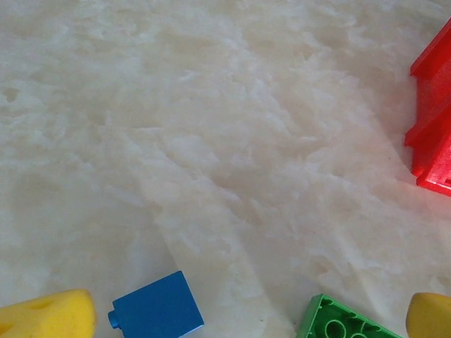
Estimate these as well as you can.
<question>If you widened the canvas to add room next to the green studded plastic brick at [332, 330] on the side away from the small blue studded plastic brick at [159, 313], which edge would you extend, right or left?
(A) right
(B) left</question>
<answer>(A) right</answer>
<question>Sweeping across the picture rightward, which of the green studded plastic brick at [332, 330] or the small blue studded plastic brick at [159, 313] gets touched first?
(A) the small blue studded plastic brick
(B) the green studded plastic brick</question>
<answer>(A) the small blue studded plastic brick</answer>
